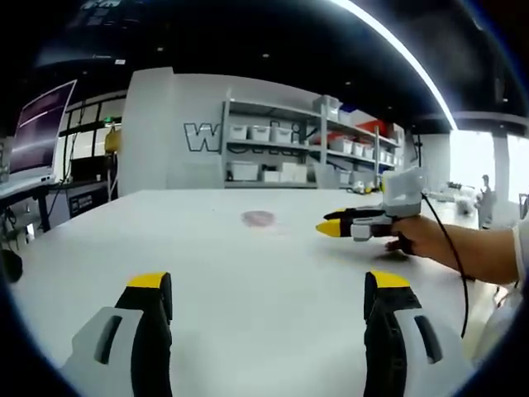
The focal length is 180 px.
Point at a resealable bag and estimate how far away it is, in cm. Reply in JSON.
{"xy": [258, 218], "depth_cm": 44.9}
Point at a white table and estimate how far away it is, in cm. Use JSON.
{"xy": [248, 265], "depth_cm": 23.2}
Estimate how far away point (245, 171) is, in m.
2.518
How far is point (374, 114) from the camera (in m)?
3.905
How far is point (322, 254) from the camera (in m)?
0.269
